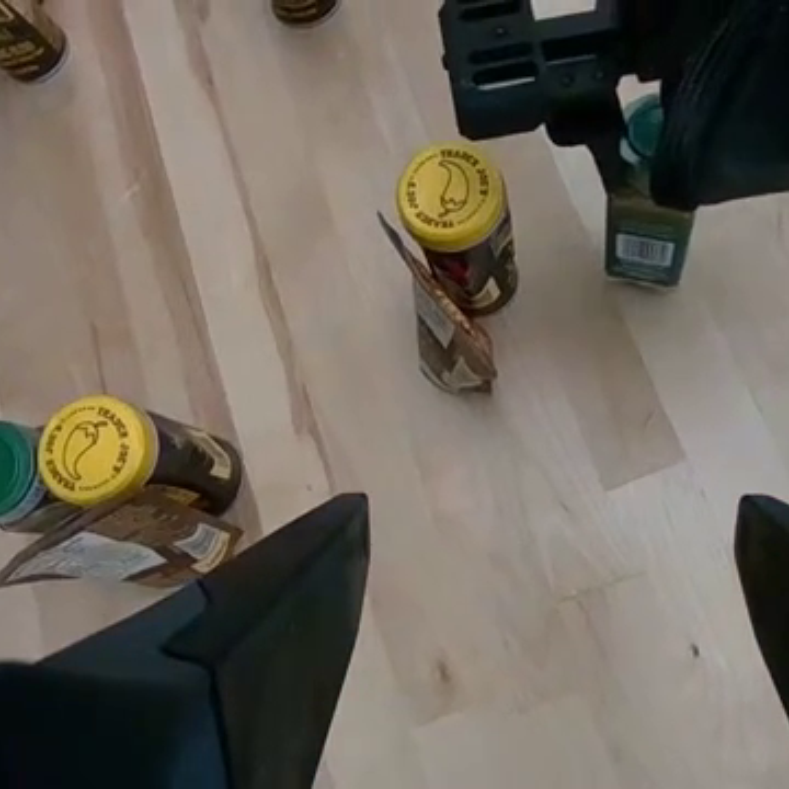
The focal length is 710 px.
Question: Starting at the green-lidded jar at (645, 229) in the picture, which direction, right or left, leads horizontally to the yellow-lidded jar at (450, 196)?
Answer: left

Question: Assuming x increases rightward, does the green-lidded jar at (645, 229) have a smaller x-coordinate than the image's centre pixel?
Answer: no

